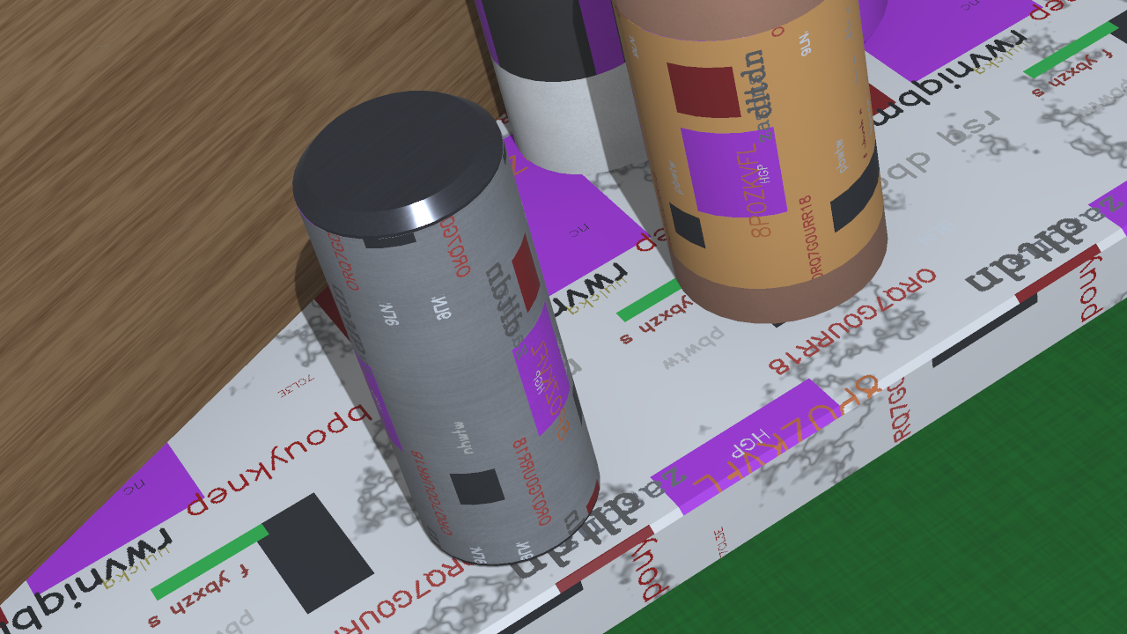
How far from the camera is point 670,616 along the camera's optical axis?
52.52 inches

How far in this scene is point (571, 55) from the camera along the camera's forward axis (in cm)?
64.7

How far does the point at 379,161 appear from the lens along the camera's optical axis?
49.1 cm

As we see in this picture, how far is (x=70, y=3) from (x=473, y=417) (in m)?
0.16

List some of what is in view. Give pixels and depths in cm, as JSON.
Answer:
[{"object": "can", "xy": [451, 322], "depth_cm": 49.8}]

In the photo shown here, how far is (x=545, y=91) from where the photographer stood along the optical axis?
65.9 cm

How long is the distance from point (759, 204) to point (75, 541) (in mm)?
228

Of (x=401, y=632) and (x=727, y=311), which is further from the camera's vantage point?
(x=727, y=311)

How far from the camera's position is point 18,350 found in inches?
22.49

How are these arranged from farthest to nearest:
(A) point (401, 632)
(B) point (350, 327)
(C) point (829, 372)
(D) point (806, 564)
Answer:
1. (D) point (806, 564)
2. (C) point (829, 372)
3. (A) point (401, 632)
4. (B) point (350, 327)

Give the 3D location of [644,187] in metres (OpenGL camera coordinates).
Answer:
(0.027, 0.043, -0.671)

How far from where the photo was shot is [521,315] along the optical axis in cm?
51.1

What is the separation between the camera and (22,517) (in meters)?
0.59

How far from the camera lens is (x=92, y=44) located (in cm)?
55.8

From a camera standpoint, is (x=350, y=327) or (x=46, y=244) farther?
(x=46, y=244)

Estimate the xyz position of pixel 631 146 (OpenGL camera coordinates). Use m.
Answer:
(0.023, 0.057, -0.676)

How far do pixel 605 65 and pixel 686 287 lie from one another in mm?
80

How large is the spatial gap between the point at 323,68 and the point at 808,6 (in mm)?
169
